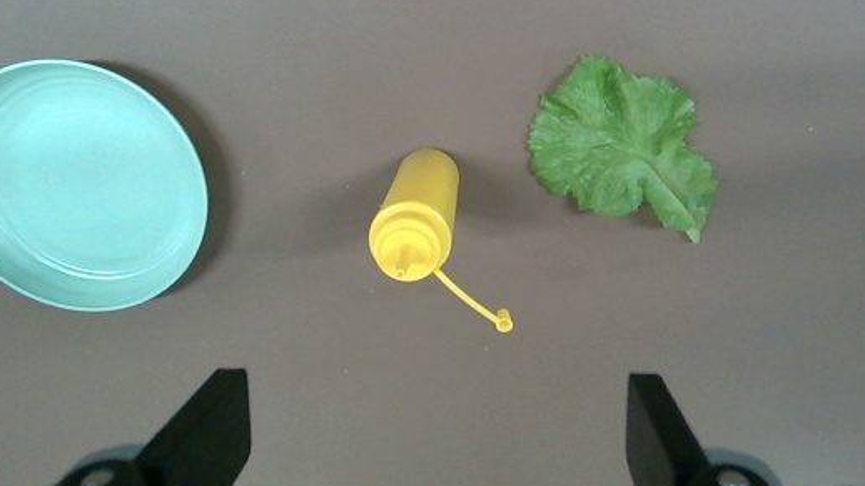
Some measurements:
Which direction, right or left, must x grow across the image so that the yellow squeeze bottle seen at <409, 237> gets a smaller x than the lettuce leaf? right
After spinning the image half a turn, is the lettuce leaf on the right-hand side? no
